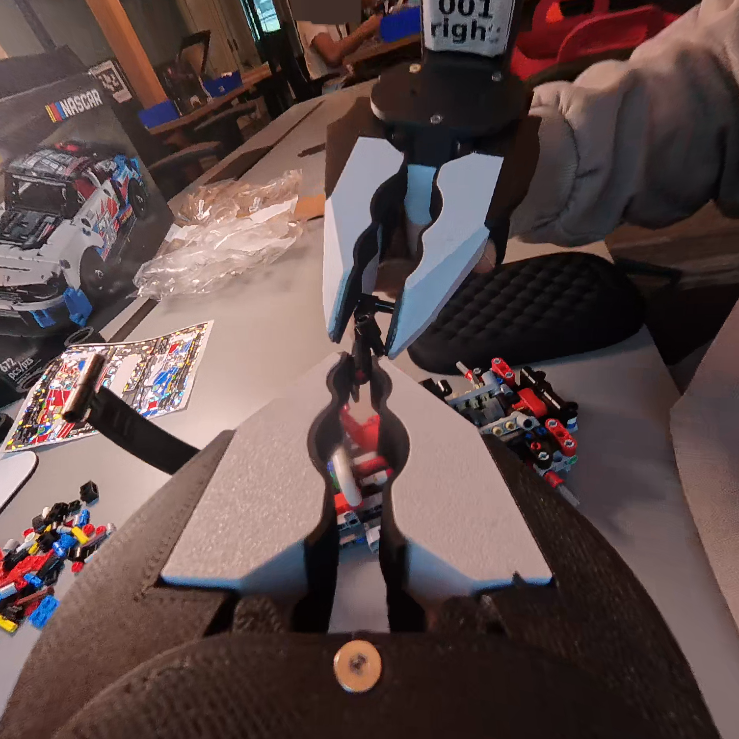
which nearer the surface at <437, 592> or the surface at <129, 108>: The surface at <437, 592>.
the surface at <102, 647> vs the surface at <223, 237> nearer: The surface at <102, 647>.
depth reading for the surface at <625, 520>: 8.2 inches.
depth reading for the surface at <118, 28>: 132.0 inches.
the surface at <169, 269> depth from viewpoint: 21.5 inches.
